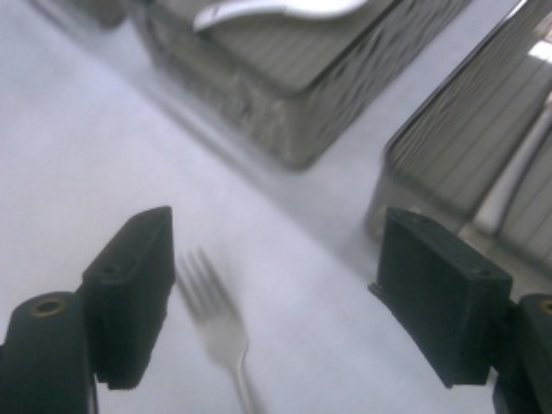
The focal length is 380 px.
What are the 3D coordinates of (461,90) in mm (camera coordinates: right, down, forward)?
(87, -55, 186)

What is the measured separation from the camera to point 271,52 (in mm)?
265

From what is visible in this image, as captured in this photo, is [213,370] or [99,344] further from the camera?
[213,370]

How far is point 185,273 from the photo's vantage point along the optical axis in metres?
0.21

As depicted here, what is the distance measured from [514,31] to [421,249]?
0.567ft

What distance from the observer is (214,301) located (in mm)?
208

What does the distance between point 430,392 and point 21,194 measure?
0.895ft

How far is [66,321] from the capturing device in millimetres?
60

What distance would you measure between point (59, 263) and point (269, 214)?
0.14 metres

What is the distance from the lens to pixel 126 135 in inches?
9.95

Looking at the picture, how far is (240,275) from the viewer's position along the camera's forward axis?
0.21 metres

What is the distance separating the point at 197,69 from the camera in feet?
0.71

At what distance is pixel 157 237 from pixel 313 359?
0.457 feet

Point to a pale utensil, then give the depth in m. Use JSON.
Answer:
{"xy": [528, 150], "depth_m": 0.221}

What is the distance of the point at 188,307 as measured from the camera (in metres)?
0.21

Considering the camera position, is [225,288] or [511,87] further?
[511,87]

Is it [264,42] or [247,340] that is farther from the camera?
[264,42]

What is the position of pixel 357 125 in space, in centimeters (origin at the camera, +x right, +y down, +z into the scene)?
(5.1, -5.2, 24.1)
